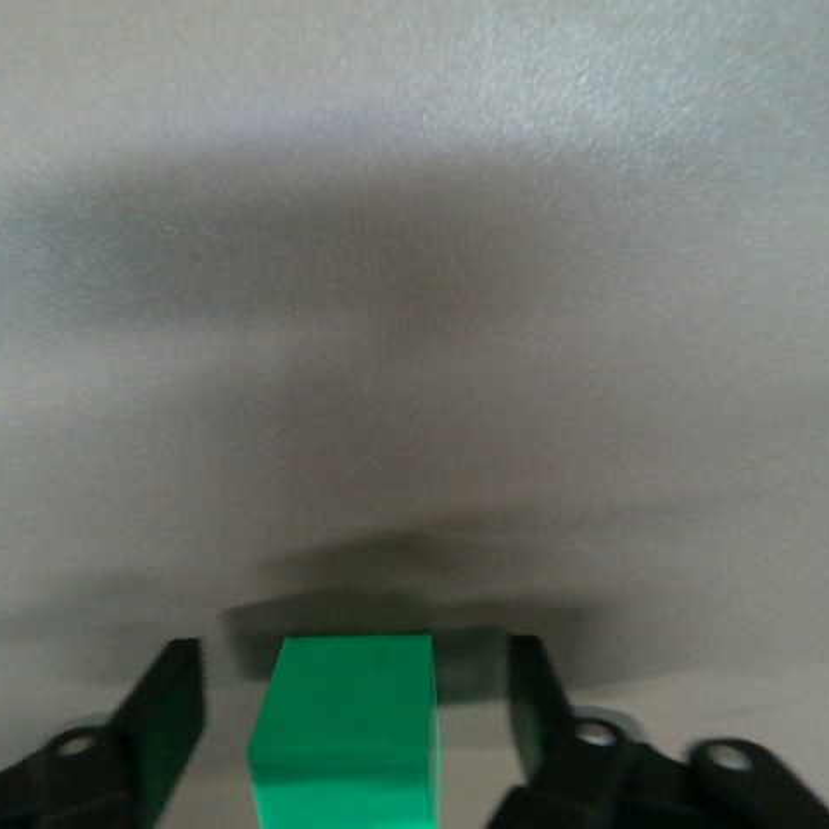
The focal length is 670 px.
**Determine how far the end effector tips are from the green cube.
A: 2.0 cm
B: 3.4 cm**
B

